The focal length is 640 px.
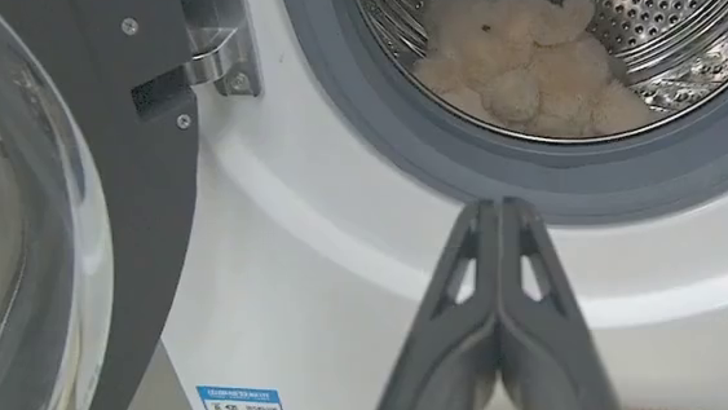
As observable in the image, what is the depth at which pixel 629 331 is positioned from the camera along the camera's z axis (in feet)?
1.429

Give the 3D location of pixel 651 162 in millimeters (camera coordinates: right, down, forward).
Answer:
(191, -28, 404)

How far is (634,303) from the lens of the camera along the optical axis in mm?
435

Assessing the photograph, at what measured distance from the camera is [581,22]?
598mm

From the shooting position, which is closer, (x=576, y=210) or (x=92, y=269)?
(x=92, y=269)

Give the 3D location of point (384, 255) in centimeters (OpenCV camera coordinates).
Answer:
(1.3, 3.6, 46.3)

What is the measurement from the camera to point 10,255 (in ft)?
1.008

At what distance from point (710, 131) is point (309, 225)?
278 mm

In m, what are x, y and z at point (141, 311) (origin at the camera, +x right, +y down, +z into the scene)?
(-0.116, 0.056, 0.375)

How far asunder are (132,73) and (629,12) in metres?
0.550

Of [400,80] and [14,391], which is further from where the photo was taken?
[400,80]

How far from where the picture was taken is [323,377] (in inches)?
21.03

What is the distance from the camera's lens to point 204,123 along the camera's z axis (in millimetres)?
411

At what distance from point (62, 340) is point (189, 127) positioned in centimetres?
13.5

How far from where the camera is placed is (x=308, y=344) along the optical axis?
512 millimetres

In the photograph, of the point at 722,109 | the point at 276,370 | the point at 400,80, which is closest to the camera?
the point at 722,109

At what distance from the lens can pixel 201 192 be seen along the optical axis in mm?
437

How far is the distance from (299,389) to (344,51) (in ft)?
0.984

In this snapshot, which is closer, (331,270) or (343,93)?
(343,93)

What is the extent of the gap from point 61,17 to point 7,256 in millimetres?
104

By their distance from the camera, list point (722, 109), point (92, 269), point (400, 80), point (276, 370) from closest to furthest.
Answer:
point (92, 269)
point (722, 109)
point (400, 80)
point (276, 370)

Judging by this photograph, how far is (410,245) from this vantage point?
1.497 ft

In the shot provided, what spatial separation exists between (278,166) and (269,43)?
0.281ft
